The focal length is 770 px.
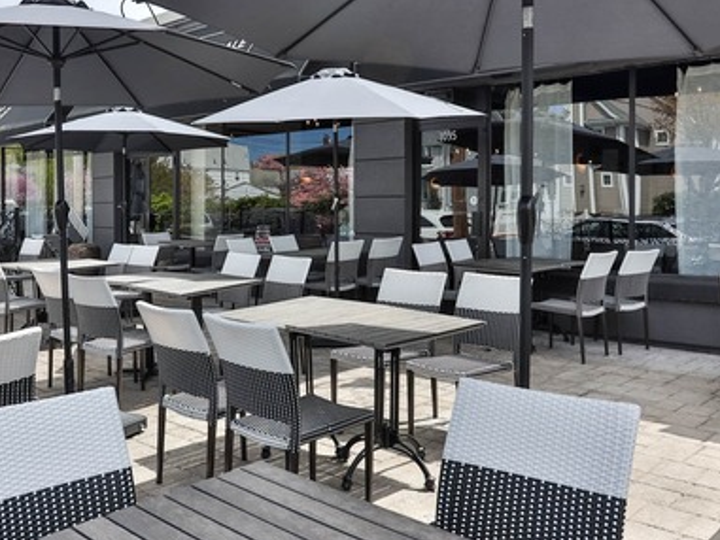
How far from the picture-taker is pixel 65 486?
76.1 inches

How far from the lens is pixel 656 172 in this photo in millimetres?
7682

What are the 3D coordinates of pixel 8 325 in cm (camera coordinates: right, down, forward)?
(-320, 51, 681)

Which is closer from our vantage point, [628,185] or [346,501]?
[346,501]

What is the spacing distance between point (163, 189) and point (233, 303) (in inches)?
239

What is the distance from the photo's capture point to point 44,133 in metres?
7.28

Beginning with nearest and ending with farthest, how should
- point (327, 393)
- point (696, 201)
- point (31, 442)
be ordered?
point (31, 442) < point (327, 393) < point (696, 201)

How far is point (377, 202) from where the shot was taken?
30.4ft

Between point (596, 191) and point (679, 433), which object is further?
point (596, 191)

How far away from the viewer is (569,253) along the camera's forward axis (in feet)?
27.0

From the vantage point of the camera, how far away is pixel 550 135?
8354 mm

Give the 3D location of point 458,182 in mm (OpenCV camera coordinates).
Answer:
(1099, -1005, 8848)

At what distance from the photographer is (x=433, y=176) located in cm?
903

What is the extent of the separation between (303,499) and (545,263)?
222 inches

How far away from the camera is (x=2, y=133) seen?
470 inches

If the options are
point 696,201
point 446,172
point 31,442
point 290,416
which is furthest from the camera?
point 446,172

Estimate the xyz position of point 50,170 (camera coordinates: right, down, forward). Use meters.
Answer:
(-6.19, -1.98, 14.90)

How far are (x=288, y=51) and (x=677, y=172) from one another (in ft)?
17.3

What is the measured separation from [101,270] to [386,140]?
3.59 meters

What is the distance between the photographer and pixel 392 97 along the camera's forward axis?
5523 mm

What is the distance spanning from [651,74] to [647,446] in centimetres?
438

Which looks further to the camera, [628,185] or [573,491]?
[628,185]

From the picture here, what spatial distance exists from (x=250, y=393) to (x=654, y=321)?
529 centimetres
